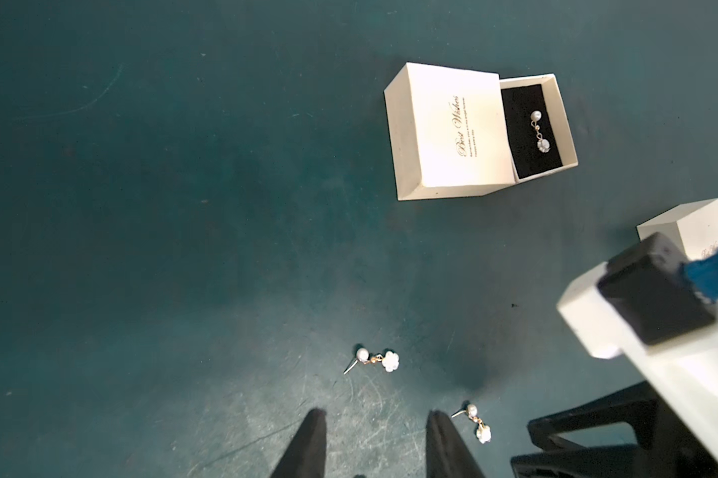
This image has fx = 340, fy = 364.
- Along the gripper's forward direction, how far do the fingertips have left to the white box at pixel column 692, row 224? Tell me briefly.
- Around 235 mm forward.
- Must the jaws be moved left so they line up with the white box at pixel column 692, row 224? Answer yes or no.
- No
